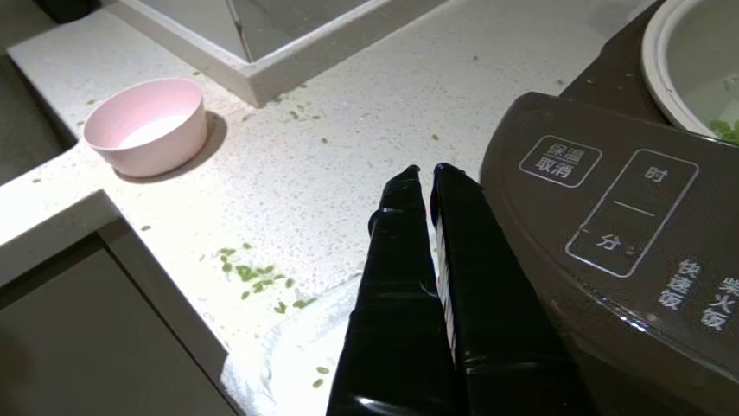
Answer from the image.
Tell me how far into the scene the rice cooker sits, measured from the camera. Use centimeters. About 14.1 cm.
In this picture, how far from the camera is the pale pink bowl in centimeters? About 58.3 cm.
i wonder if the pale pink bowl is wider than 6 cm Yes.
